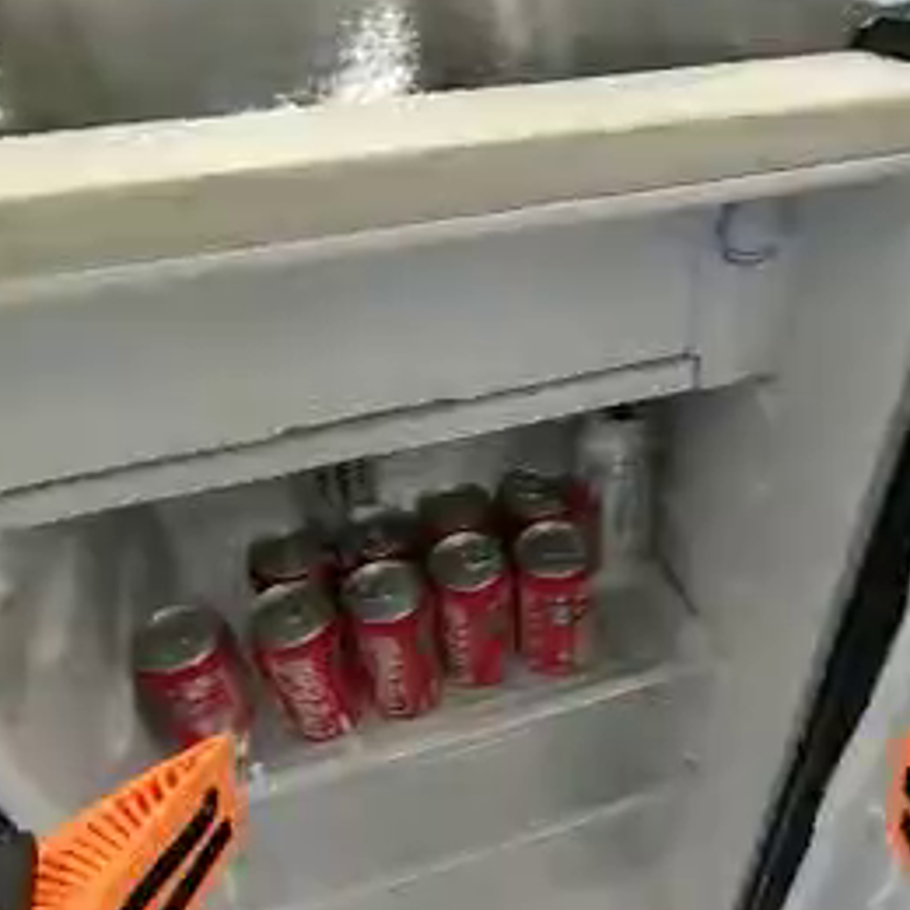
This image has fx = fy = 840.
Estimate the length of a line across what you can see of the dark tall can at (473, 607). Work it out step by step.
Actual size ≈ 10.9 cm
Endpoints: (462, 532), (485, 684)
Size in pixels = sqrt((485 - 462)^2 + (684 - 532)^2) = 154 px
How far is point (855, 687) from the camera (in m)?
0.47
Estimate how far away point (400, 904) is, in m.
0.79
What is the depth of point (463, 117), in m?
0.24
